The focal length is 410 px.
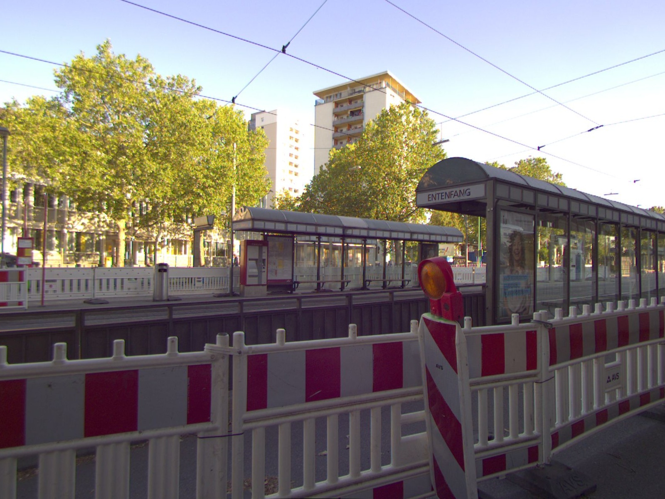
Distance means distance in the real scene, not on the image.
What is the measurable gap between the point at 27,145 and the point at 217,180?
42.0 feet

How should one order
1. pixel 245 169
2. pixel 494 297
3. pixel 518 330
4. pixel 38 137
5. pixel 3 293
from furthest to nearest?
pixel 245 169, pixel 38 137, pixel 3 293, pixel 518 330, pixel 494 297

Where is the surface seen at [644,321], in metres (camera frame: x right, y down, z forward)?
(2.90, 0.64, 3.91)

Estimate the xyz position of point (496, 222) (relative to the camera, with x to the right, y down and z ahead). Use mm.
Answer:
(2706, -427, 6857)

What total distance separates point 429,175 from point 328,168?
4810cm

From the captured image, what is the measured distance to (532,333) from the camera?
24.7 ft

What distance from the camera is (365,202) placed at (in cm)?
4456

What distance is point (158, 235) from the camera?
41954 millimetres

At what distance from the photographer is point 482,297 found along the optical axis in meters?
6.83

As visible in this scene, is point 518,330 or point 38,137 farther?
point 38,137

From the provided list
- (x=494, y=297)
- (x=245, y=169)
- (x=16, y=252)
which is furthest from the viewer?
(x=245, y=169)

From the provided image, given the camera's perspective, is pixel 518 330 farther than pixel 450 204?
No

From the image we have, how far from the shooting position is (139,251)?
4396 cm

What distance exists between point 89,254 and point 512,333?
1632 inches

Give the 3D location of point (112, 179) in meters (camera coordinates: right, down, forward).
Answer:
(-15.85, -4.87, 29.05)

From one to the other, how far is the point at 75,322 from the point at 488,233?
8674 millimetres

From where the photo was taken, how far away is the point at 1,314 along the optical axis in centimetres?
287

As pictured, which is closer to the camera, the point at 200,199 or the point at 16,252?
the point at 16,252

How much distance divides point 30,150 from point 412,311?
96.0 feet

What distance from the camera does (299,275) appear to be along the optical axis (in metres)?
16.9

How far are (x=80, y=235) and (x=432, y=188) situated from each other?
133ft

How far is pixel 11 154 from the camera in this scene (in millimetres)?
24746

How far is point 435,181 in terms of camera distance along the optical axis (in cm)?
762
